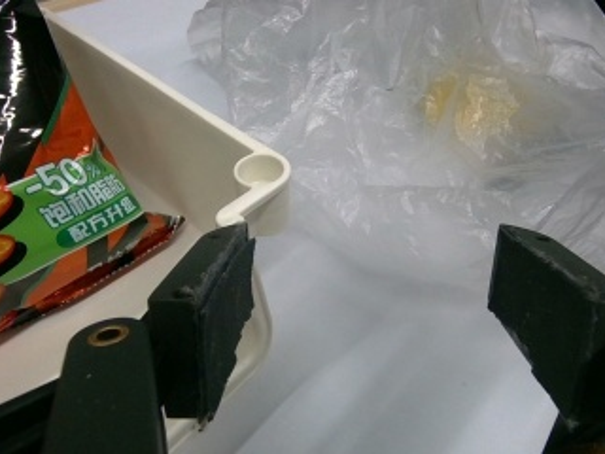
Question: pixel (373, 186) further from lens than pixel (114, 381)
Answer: yep

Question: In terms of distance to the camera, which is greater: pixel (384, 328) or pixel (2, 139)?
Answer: pixel (384, 328)

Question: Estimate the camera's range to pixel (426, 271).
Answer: ~21.5 centimeters

